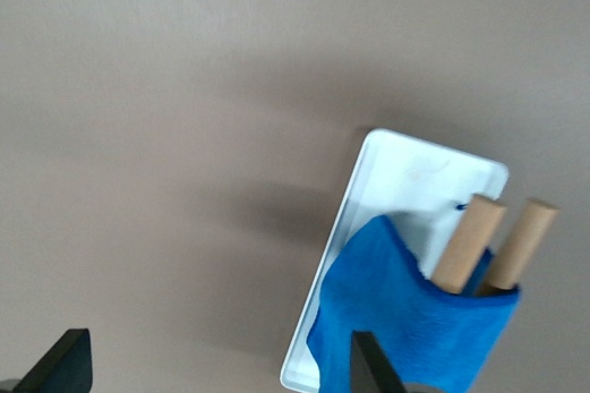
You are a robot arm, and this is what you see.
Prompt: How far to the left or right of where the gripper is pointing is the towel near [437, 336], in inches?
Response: Right by 4.1 in.

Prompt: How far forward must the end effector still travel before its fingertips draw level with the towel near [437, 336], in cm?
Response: 5.1 cm.

